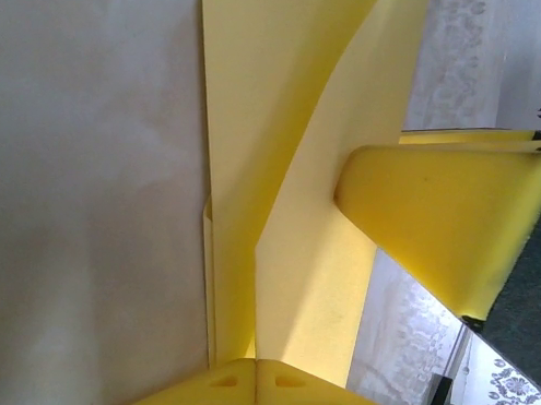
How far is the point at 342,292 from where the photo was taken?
0.14 meters

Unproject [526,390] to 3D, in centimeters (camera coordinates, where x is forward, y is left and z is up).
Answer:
(61.1, -36.5, -26.9)

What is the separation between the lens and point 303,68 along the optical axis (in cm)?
10.1

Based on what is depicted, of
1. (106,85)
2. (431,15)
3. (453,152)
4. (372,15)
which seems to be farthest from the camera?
(431,15)

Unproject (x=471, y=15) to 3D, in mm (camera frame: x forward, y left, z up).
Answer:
(279, -126, 117)

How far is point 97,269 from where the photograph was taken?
0.06m

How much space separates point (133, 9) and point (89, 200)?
0.03 metres

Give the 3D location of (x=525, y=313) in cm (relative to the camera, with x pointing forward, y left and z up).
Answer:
(7.8, -4.6, -2.0)

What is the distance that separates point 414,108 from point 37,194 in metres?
0.18

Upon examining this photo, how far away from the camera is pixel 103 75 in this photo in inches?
2.37

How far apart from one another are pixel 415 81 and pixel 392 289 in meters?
0.10

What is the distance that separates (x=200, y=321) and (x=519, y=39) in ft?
1.85

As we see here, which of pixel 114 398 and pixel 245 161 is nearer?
pixel 114 398

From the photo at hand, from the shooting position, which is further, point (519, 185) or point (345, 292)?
point (345, 292)

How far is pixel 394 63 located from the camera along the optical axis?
0.14m

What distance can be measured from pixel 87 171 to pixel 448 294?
0.07 meters

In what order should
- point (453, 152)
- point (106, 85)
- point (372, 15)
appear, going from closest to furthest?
point (106, 85)
point (453, 152)
point (372, 15)

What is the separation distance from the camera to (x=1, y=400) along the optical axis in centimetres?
5.2

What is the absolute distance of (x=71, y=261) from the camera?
5.9cm

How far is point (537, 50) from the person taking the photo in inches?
19.94

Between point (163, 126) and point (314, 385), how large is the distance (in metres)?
0.05

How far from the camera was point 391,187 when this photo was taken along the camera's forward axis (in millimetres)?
96

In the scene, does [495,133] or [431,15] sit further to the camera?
[431,15]
